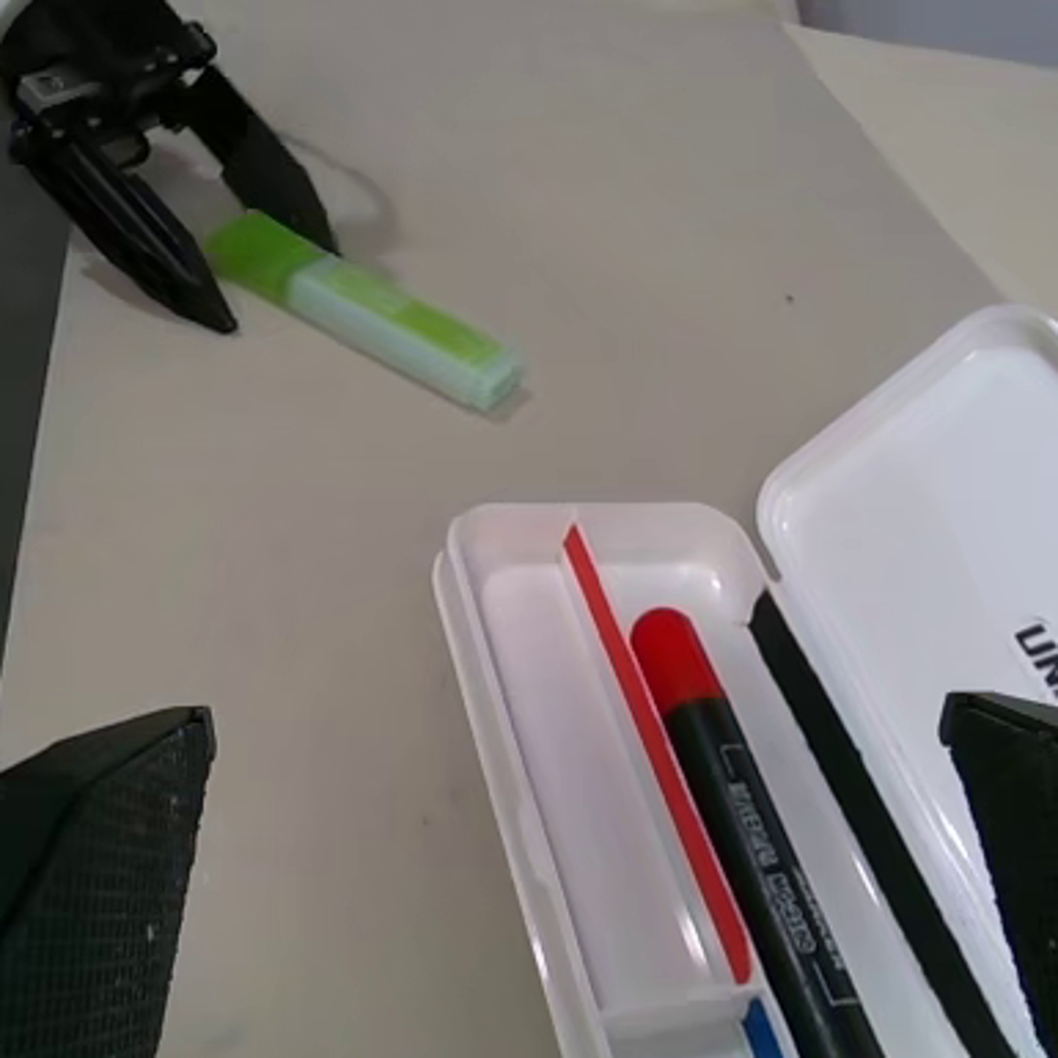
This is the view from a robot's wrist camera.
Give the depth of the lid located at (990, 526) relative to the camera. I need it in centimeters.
Close to 26 cm.
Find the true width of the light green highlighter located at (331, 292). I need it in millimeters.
I'd say 23 mm.
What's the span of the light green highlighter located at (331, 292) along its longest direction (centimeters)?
11 cm, roughly.
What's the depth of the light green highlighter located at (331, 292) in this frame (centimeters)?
About 34 cm from the camera.
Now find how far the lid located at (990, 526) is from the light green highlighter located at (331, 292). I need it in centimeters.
Best guess: 21 cm.
